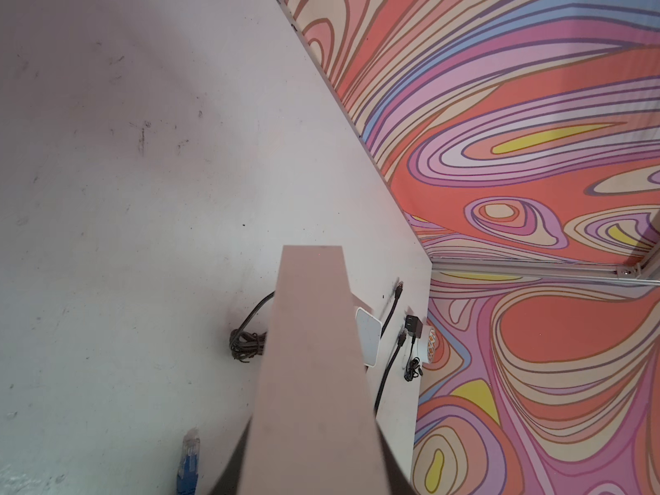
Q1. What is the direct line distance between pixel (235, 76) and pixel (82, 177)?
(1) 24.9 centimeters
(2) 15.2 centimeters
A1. 2

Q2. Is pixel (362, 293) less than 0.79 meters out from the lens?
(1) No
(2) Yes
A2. 2

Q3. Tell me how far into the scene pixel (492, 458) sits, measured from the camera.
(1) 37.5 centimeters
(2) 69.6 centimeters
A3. 2

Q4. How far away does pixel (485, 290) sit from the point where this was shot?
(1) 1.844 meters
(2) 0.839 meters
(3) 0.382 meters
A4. 2

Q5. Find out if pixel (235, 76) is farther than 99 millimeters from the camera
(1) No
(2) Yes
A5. 2

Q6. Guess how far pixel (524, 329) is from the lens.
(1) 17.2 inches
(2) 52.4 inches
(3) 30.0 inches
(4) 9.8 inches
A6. 3

